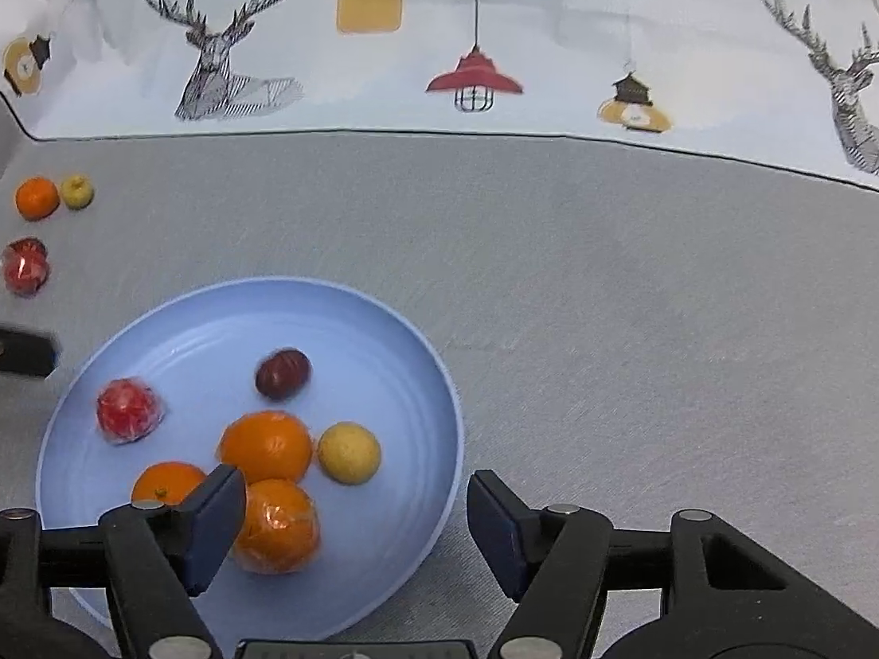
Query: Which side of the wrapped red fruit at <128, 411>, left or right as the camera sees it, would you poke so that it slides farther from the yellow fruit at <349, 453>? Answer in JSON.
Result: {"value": "right"}
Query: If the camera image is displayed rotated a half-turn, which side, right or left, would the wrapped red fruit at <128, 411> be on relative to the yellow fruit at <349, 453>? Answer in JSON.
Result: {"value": "right"}
